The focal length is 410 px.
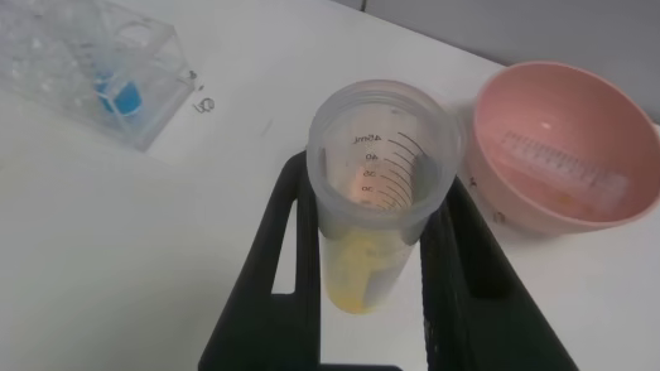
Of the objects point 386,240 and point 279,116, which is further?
point 279,116

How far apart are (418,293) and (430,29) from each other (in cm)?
28.4

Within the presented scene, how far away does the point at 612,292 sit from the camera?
1.085 feet

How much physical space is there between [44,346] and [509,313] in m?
0.320

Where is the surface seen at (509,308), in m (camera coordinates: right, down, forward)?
(0.033, 0.023, 0.076)

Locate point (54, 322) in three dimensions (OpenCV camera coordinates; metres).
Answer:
(-0.195, 0.097, 0.288)

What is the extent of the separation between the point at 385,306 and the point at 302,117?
0.610 ft

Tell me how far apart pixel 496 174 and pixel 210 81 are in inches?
10.81

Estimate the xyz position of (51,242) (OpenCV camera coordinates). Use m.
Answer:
(-0.214, 0.044, 0.313)

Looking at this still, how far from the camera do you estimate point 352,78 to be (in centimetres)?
41.4

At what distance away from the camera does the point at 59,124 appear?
36.0 cm

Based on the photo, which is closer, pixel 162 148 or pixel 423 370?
pixel 423 370

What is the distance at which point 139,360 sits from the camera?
0.281 meters

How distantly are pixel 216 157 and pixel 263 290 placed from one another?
295 millimetres

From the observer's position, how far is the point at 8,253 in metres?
0.307

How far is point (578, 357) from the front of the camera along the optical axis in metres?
0.304

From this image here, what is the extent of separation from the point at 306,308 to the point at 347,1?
0.442 meters

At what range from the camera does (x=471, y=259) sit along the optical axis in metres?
0.088

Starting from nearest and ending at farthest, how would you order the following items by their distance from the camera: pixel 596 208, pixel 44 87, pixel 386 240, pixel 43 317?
pixel 386 240, pixel 43 317, pixel 596 208, pixel 44 87

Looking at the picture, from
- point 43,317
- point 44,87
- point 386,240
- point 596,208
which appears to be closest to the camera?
point 386,240

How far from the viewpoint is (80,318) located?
0.952 feet

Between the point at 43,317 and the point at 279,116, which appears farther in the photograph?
the point at 279,116

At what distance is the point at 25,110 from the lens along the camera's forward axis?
364 mm
